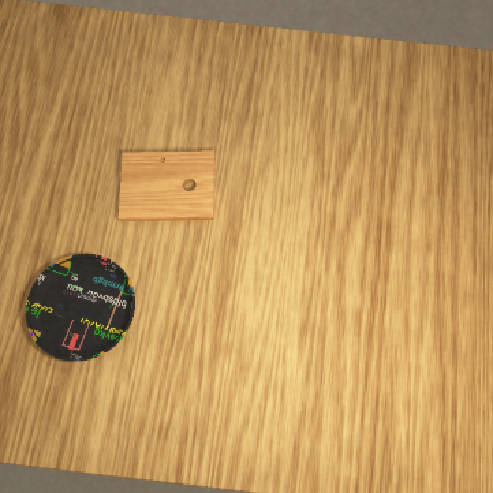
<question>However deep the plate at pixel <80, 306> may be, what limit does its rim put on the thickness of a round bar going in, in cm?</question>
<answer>about 17 cm</answer>
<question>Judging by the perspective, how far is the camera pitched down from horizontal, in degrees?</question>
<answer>about 74°</answer>
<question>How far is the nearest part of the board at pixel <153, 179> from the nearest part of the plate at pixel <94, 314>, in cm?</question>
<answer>about 7 cm</answer>
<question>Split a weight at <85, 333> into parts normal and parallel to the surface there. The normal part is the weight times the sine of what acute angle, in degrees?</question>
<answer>about 90°</answer>
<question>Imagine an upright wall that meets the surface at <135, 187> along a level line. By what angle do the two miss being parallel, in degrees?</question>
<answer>about 90°</answer>
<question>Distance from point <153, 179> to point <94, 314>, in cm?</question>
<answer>about 26 cm</answer>
